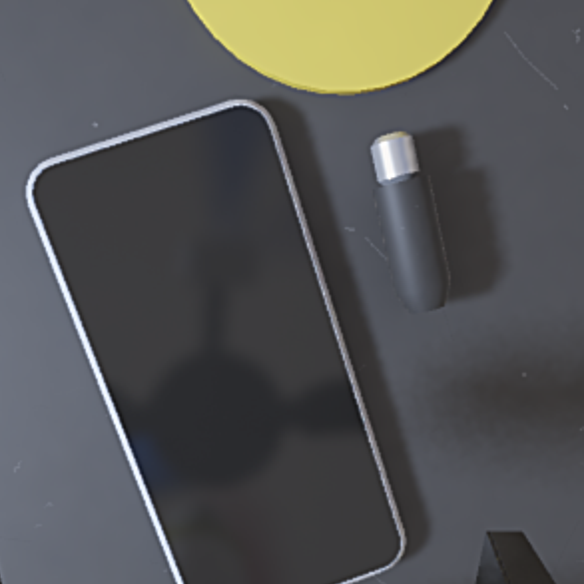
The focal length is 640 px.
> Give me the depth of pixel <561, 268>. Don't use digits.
eight inches
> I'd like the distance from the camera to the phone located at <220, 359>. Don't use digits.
eight inches
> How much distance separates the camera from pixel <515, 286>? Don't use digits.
eight inches
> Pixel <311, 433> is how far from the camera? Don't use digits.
eight inches
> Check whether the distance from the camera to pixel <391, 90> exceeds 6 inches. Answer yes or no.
yes
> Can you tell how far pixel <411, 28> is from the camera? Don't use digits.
eight inches
